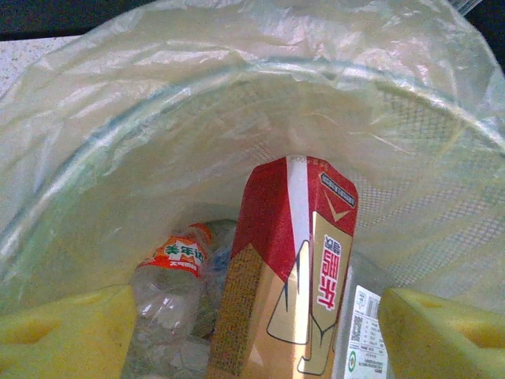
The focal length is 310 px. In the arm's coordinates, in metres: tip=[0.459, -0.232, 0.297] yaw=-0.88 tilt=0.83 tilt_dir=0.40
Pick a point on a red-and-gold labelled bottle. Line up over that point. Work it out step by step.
Red-and-gold labelled bottle: at (292, 261)
Where the gripper would land: (198, 293)
Gap right in the picture ≈ 0.036 m
Gap up in the picture ≈ 0.017 m
Picture right, in the arm's axes = (cos(yaw), sin(yaw)) = (cos(-0.88), sin(-0.88)) = (0.637, -0.771)
Picture up, in the arm's axes = (-sin(yaw), cos(yaw)) = (0.771, 0.637)
Move = gap right × picture right + gap up × picture up = 0.036 × (0.637, -0.771) + 0.017 × (0.771, 0.637) = (0.036, -0.017) m
Target = tip + move = (0.459, -0.232) + (0.036, -0.017) = (0.495, -0.249) m
Distance to move = √(0.036² + (-0.017)²) = 0.040 m
Lined up already (within 0.02 m)? 0.040 ≥ 0.02, so no
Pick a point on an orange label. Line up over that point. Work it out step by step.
Orange label: at (180, 253)
Where the gripper would land: (198, 293)
Gap right in the picture ≈ -0.014 m
Gap up in the picture ≈ 0.030 m
Picture right, in the arm's axes = (cos(yaw), sin(yaw)) = (cos(-0.88), sin(-0.88)) = (0.637, -0.771)
Picture up, in the arm's axes = (-sin(yaw), cos(yaw)) = (0.771, 0.637)
Move = gap right × picture right + gap up × picture up = -0.014 × (0.637, -0.771) + 0.030 × (0.771, 0.637) = (0.014, 0.030) m
Target = tip + move = (0.459, -0.232) + (0.014, 0.030) = (0.473, -0.202) m
Distance to move = √(0.014² + 0.030²) = 0.033 m
Lined up already (within 0.02 m)? 0.033 ≥ 0.02, so no
